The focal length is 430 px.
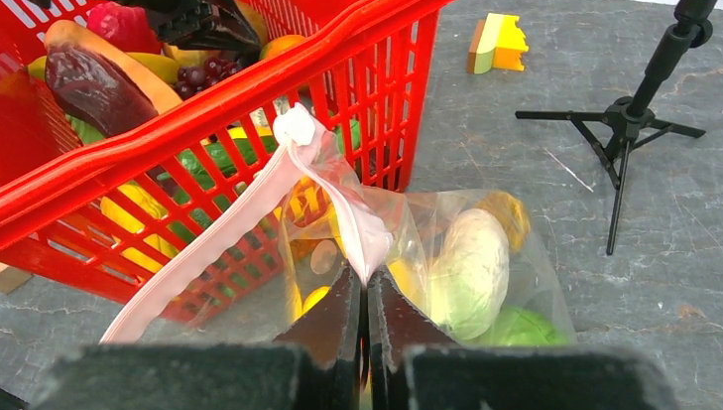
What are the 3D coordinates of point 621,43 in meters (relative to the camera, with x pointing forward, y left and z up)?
(0.534, -0.327, 0.203)

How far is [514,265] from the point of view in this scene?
375mm

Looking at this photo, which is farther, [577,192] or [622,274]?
[577,192]

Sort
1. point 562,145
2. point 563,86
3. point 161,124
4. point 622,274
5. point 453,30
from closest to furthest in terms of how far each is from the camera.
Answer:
1. point 161,124
2. point 622,274
3. point 562,145
4. point 563,86
5. point 453,30

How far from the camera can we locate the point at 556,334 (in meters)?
0.34

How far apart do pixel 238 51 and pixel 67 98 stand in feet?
0.55

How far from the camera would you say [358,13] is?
0.22m

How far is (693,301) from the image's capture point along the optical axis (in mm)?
352

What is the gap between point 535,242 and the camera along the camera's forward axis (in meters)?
0.40

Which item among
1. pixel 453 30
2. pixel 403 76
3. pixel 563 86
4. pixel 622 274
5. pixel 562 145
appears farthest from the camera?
pixel 453 30

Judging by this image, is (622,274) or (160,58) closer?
(622,274)

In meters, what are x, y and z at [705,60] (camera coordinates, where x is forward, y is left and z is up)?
(0.501, -0.408, 0.172)

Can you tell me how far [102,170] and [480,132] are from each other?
38.7 cm

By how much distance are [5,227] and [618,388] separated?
23.3cm

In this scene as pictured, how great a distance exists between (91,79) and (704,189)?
23.62 inches

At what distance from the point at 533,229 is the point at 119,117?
1.339 ft

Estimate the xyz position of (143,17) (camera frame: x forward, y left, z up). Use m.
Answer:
(0.496, 0.248, 0.213)

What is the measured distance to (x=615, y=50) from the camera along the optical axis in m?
0.53

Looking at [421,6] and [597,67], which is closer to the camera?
[421,6]

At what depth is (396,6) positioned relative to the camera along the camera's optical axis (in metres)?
0.23

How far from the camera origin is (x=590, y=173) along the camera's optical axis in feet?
1.43

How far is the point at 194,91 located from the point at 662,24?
583mm

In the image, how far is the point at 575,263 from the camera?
38.4 cm
